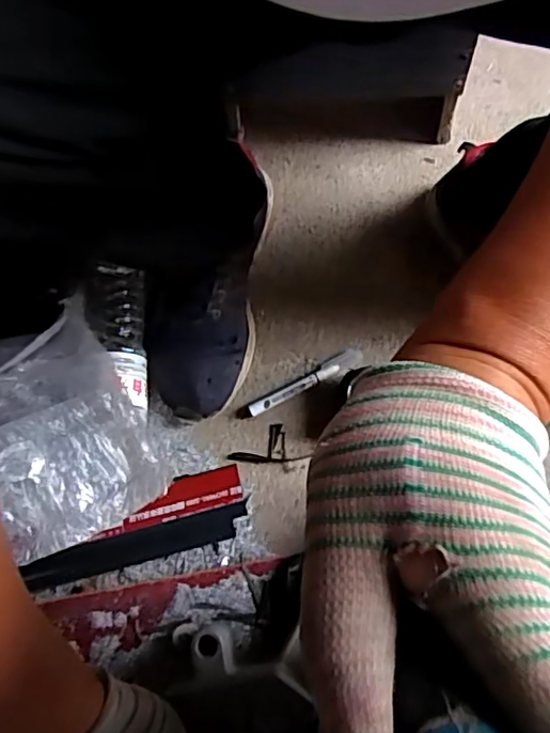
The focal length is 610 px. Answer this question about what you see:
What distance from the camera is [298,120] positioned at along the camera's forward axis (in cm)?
72.8

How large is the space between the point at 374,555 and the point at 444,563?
0.021 m

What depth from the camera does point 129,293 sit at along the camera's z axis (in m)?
0.623

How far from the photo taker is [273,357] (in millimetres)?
632

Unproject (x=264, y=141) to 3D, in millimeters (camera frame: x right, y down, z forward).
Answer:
(-10, -256, 717)

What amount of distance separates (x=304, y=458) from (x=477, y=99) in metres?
0.473

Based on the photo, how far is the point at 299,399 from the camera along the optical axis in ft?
1.997

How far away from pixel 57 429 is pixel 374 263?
37.7 cm

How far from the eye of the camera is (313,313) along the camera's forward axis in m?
0.647

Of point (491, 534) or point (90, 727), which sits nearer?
point (491, 534)

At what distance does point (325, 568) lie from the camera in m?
0.171

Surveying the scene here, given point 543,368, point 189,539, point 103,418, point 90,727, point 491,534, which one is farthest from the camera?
point 189,539

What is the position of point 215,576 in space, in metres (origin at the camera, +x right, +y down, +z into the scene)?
(-0.050, 0.185, 0.529)

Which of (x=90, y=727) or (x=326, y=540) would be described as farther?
(x=90, y=727)

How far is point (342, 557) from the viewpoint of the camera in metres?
0.171

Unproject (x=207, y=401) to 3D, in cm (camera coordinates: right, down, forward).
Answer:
(-6.3, 3.6, 59.1)

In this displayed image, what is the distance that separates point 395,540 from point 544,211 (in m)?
0.125

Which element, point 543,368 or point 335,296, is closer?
point 543,368

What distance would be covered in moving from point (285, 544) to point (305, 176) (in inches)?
16.11

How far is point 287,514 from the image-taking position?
1.891 feet

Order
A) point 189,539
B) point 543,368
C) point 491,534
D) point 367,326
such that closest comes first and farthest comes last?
point 491,534 < point 543,368 < point 189,539 < point 367,326

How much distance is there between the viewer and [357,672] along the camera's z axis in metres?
0.153

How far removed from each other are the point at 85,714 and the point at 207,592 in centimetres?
19.6
